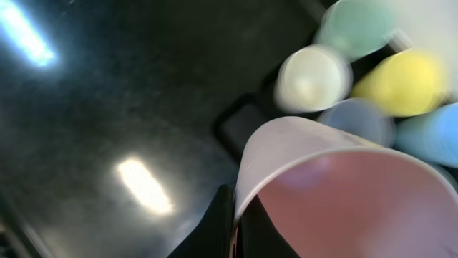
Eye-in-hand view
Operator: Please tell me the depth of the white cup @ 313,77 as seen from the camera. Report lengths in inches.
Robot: roughly 10.9 inches
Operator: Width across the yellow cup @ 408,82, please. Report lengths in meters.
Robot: roughly 0.079 meters
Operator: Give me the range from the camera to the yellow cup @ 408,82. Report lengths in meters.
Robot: roughly 0.269 meters
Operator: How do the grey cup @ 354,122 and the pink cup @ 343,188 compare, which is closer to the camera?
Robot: the pink cup
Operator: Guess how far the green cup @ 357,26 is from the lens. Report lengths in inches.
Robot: roughly 10.7 inches
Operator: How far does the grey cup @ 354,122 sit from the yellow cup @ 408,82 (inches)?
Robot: roughly 3.4 inches
